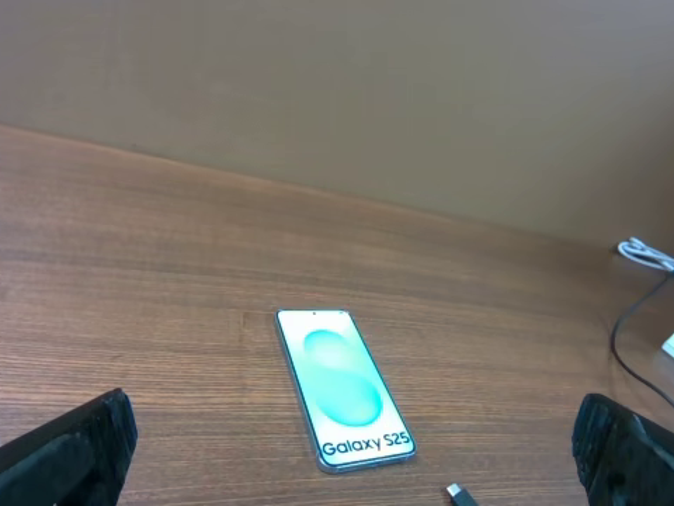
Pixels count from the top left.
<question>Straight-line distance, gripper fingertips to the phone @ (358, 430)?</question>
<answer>~22.7 centimeters</answer>
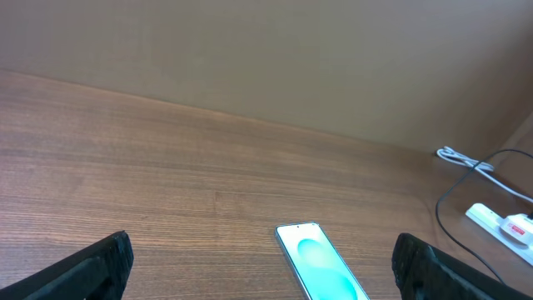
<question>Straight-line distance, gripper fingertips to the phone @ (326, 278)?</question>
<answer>~24.6 centimeters</answer>
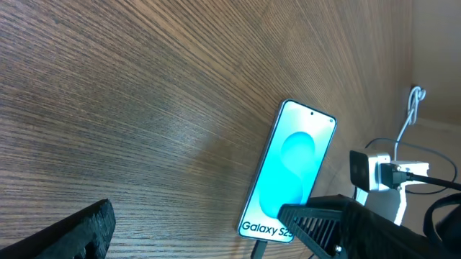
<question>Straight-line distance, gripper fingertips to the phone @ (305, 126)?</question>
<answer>~17.4 centimeters</answer>
